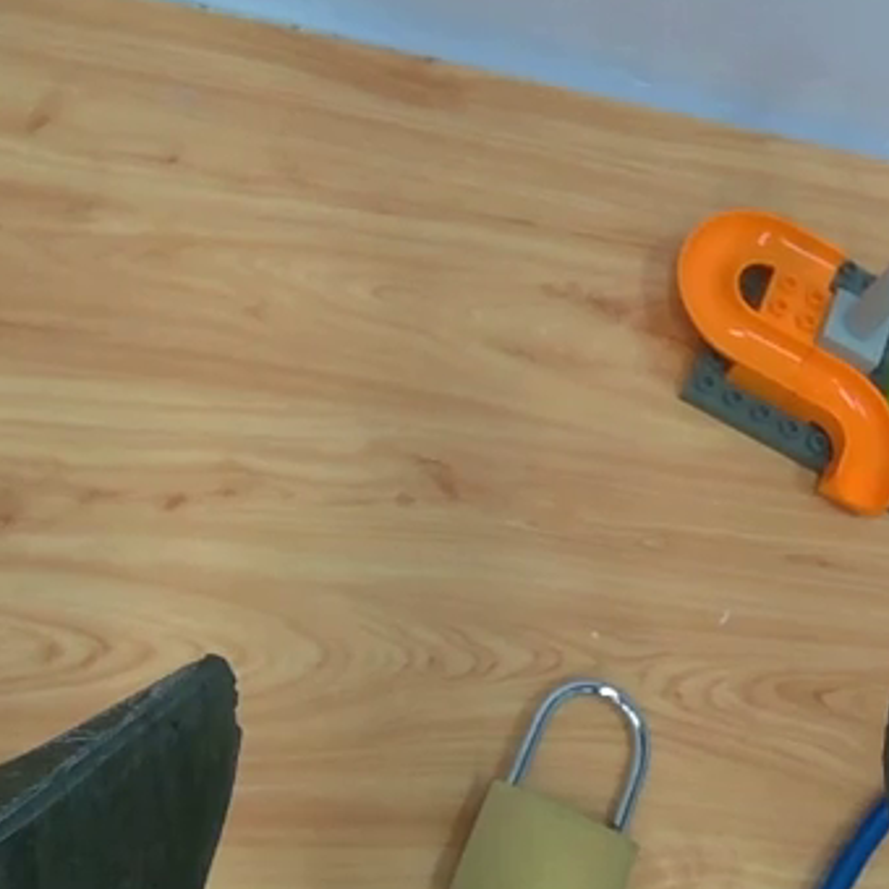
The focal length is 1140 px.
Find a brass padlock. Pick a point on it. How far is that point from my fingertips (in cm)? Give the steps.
Where the fingertips would meet: at (556, 689), depth ~ 14.9 cm
Brass padlock: at (542, 872), depth ~ 44.3 cm
Forward = object depth - fingertip depth = 44.3 - 14.9 = 29.4 cm
Right of the fingertips ~ -0.8 cm
Down from the fingertips ~ 10.6 cm
Distance = sqrt(forward**2 + right**2 + down**2) = sqrt(29.4**2 + (-0.8)**2 + 10.6**2) = 31.3 cm
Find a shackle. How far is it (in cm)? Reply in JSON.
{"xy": [573, 688], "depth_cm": 48.7}
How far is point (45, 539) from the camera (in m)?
0.449
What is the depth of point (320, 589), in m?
0.475
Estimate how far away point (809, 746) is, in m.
0.515
